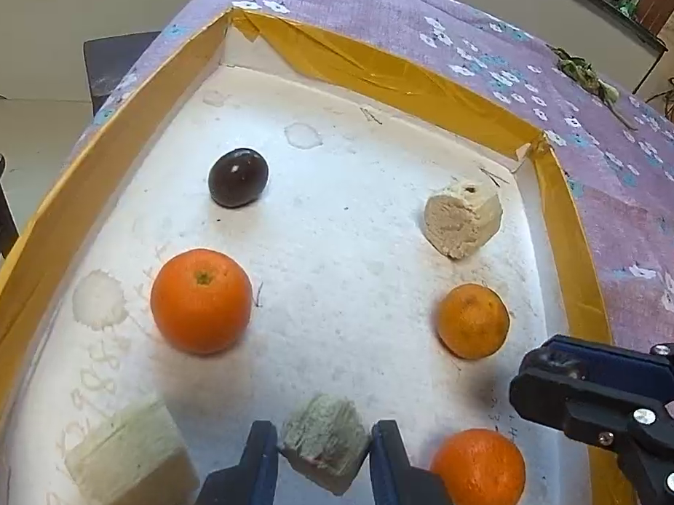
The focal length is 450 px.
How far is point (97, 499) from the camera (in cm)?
9.4
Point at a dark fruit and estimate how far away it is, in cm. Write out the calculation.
Location: (237, 179)
Endpoints: (209, 192), (266, 163)
Size in pixels = √((266 - 209)² + (192 - 163)²) = 64 px
Real size ≈ 2.7 cm
Depth = focal length · real size / size in pixels = 450 · 2.7 / 64 = 19.0 cm
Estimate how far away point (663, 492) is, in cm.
7.8
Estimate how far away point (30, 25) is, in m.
0.970
